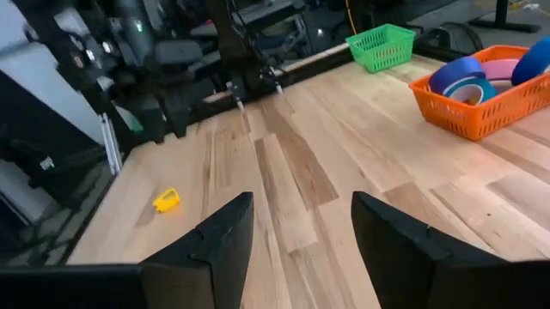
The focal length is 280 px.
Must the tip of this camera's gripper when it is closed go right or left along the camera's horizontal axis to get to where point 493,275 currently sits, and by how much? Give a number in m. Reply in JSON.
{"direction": "right", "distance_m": 0.024}

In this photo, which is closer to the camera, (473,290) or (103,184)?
(473,290)

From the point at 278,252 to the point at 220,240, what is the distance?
0.815 feet

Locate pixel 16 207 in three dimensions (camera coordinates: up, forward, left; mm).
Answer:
(-457, 2394, 2285)

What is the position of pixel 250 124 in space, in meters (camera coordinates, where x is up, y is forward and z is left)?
(0.066, 0.606, 0.064)

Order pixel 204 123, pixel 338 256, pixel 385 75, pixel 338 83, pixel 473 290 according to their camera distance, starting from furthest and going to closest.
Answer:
pixel 204 123, pixel 338 83, pixel 385 75, pixel 338 256, pixel 473 290

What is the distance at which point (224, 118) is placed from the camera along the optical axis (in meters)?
0.69

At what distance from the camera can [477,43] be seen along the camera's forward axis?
62.95 inches

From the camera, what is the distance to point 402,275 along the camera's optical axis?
0.07 meters

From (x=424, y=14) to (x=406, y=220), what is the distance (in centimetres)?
463.1

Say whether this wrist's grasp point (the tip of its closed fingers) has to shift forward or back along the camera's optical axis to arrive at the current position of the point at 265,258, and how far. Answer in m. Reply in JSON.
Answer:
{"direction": "forward", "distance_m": 0.191}

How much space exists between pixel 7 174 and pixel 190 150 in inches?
109.48

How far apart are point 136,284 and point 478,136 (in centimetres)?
39.6

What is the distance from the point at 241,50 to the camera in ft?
2.13

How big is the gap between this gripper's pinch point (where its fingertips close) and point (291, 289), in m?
0.19

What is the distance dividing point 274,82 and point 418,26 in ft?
11.55

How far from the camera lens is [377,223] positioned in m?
0.08

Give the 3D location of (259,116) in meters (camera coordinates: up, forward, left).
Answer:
(0.086, 0.627, 0.047)

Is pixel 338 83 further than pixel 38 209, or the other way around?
pixel 38 209

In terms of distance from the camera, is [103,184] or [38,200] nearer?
[103,184]

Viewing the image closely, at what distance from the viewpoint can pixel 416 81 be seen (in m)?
0.39

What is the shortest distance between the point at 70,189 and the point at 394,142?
3289 mm

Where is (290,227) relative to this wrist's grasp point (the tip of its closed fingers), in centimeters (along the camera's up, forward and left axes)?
(-6.7, 21.6, -0.2)

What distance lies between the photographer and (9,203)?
2.34 meters

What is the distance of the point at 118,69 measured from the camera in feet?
1.07

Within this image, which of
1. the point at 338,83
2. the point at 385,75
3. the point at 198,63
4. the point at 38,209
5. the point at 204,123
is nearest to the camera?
the point at 198,63

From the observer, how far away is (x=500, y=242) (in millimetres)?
234
